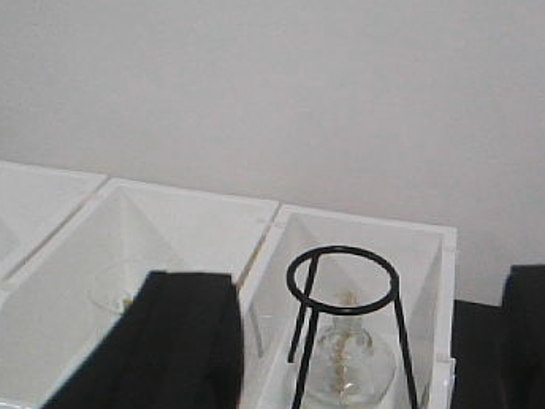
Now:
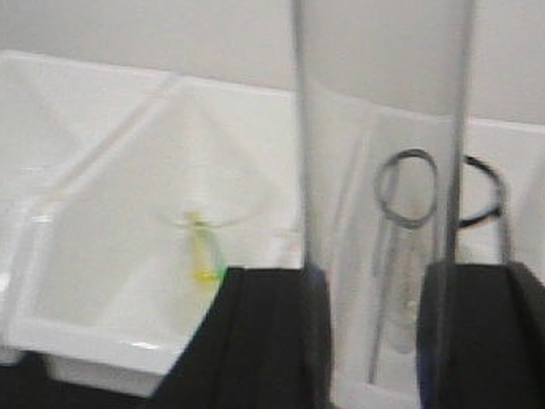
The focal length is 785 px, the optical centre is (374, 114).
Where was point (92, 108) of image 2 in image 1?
[34, 207]
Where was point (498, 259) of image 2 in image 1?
[391, 336]
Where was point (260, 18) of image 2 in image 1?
[191, 126]
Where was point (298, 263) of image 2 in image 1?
hidden
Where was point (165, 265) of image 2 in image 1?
hidden
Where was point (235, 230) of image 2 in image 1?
hidden
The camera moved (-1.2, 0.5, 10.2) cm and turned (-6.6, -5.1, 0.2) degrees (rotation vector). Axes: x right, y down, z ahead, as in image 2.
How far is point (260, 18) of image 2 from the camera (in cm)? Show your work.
Match in image 1: (191, 126)
Lens distortion: small
Without the rotation = (191, 126) rotated by (6.6, 5.1, -0.2) degrees = (263, 36)
Parallax in y = 36 − 18 = 18 px
Pixels from centre = 36 − 114 = -78 px
Depth = (focal length × move down − pixels from centre × move ahead) ÷ parallax = (785 × 0.5 − (-78) × 10.2) ÷ 18 = (392.5 − (-795.6)) ÷ 18 = 1188.1 ÷ 18 = 66.0 cm
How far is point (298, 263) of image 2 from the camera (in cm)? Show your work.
Match in image 1: hidden, so can't triangulate
Depth ≈ 45.4 cm
